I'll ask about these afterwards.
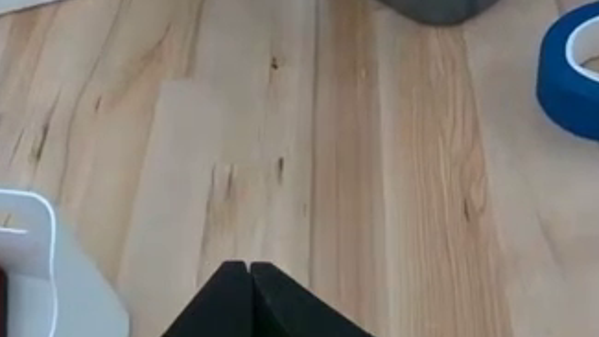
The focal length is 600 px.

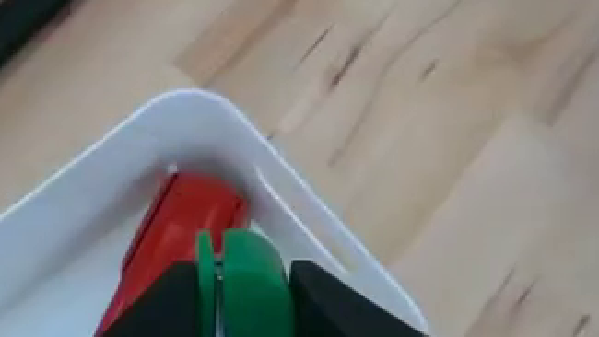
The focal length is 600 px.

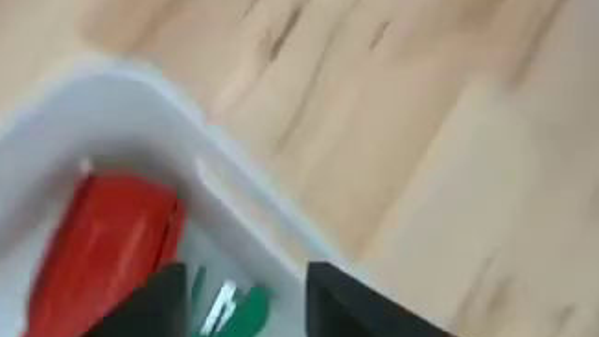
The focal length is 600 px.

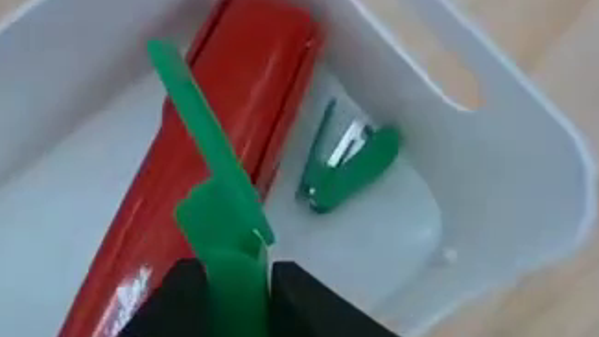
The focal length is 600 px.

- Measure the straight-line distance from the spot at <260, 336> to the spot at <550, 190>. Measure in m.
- 0.103 m.
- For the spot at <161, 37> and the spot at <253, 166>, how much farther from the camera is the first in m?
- 0.031 m.
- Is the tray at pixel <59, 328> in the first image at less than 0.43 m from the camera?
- Yes.
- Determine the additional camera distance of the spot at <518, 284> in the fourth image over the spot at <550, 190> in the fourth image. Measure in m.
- 0.066 m.
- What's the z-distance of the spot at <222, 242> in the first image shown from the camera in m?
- 0.287 m.
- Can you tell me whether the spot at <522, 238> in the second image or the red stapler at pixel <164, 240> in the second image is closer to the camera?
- The red stapler at pixel <164, 240> in the second image.
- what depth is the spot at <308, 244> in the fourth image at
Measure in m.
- 0.226 m.
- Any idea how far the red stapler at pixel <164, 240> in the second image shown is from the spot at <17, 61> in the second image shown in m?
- 0.153 m.
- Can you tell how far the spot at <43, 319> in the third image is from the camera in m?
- 0.164 m.
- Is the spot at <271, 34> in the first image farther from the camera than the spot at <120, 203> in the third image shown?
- Yes.
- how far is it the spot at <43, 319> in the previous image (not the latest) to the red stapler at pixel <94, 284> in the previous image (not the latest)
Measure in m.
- 0.018 m.
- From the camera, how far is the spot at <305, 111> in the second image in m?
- 0.316 m.
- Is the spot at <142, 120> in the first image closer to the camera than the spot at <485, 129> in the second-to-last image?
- No.
